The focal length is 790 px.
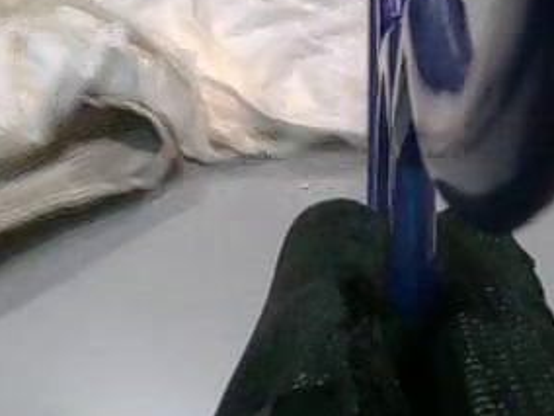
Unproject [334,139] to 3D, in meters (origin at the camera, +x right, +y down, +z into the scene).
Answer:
(0.028, -0.033, 0.376)

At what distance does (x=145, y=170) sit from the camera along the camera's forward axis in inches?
14.54

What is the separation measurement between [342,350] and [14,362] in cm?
27.6

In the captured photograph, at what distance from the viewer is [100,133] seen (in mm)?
374

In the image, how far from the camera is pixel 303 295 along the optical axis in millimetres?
72

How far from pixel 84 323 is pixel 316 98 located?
15.9 centimetres

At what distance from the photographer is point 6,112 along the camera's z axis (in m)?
0.35

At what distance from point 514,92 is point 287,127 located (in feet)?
1.00

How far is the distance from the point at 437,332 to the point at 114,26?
32.8 centimetres

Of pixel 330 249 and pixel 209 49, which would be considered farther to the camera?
pixel 209 49

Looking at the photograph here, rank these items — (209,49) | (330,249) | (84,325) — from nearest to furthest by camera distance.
(330,249)
(84,325)
(209,49)

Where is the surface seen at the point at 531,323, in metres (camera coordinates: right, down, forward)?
(0.023, 0.010, 0.069)

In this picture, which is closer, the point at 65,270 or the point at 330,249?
the point at 330,249

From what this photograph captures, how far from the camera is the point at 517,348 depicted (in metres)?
0.07

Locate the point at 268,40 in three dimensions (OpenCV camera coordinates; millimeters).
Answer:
(-5, -97, 454)

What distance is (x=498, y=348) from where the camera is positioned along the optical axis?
0.215 ft

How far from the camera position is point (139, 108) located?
0.36 metres

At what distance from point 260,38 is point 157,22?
2.34 inches

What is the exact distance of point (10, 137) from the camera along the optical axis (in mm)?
351

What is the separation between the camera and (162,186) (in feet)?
1.25

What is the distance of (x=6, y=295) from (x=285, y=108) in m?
0.15

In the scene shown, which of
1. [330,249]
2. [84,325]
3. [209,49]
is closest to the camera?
[330,249]
